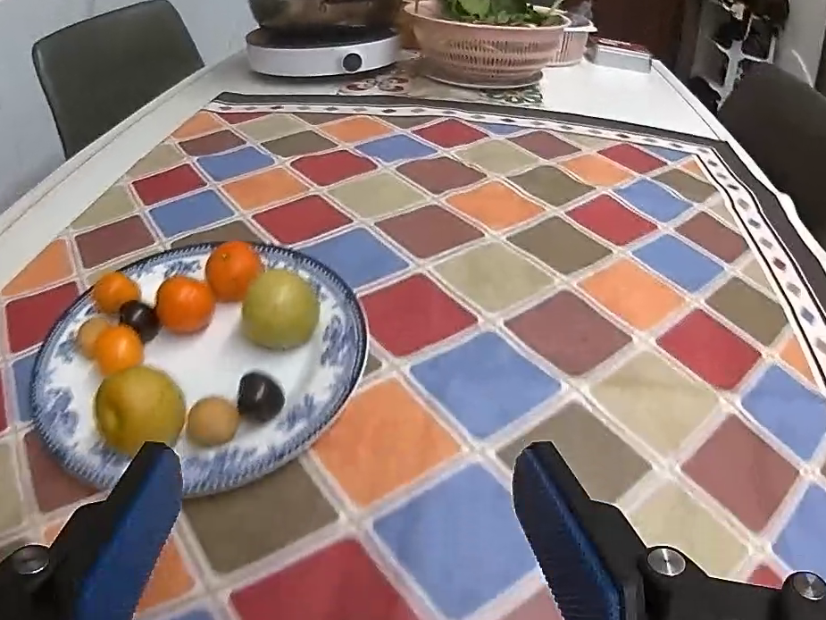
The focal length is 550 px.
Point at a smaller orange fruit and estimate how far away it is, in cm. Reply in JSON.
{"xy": [183, 298], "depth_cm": 33.6}
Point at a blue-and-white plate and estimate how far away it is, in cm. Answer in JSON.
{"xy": [317, 375], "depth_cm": 31.5}
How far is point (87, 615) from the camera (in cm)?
6.4
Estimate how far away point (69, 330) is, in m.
0.350
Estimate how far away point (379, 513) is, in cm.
25.2
